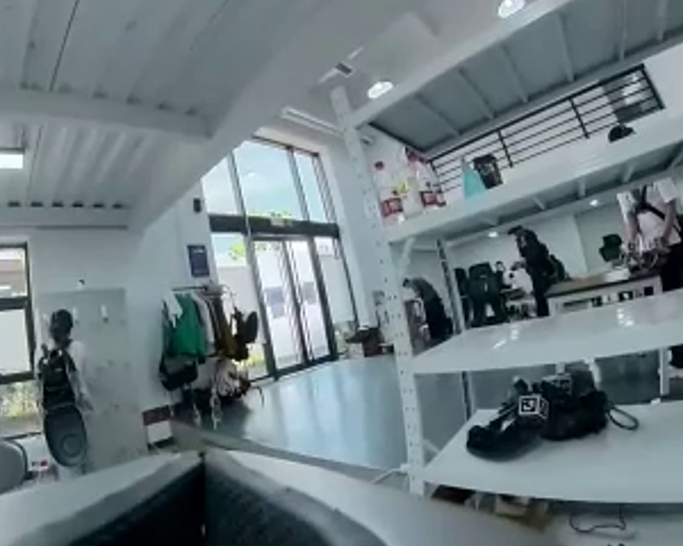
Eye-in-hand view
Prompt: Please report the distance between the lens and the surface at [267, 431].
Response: 273.1 centimetres

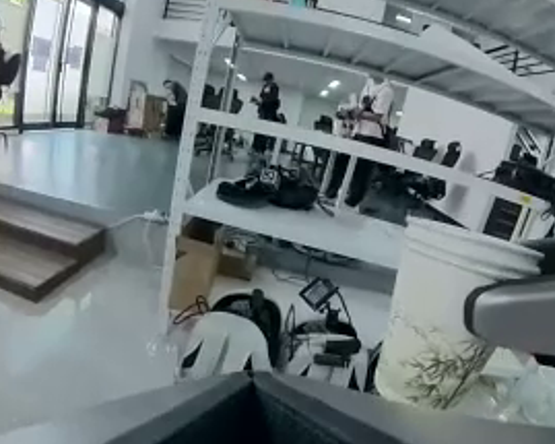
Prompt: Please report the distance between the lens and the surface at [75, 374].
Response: 97.9 centimetres

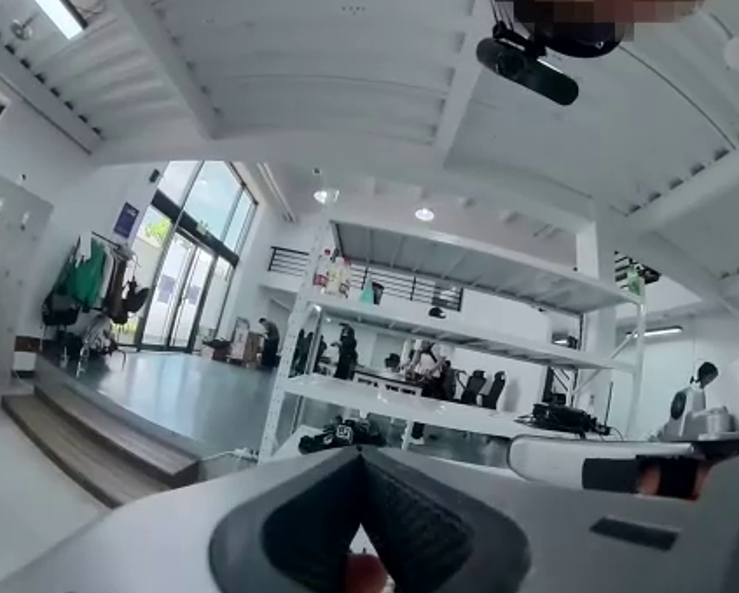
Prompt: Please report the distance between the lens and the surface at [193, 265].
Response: 485.0 centimetres

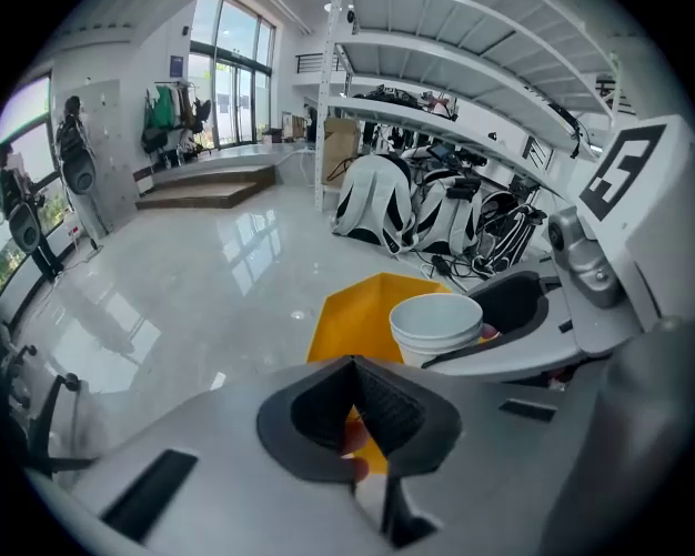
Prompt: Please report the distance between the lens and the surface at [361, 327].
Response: 23.8 centimetres

